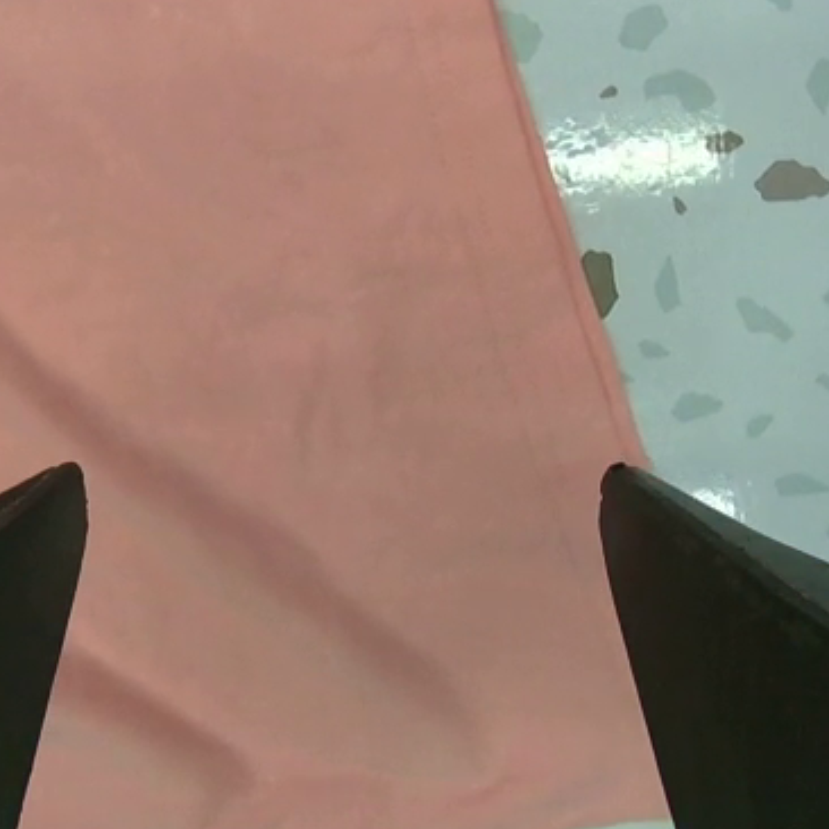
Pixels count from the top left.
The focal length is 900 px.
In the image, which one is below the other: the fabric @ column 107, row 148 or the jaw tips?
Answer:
The jaw tips.
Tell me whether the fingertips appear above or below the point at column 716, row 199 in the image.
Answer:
Below.
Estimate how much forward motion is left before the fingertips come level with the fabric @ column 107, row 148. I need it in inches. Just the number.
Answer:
5.7
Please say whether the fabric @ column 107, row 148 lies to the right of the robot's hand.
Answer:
No.
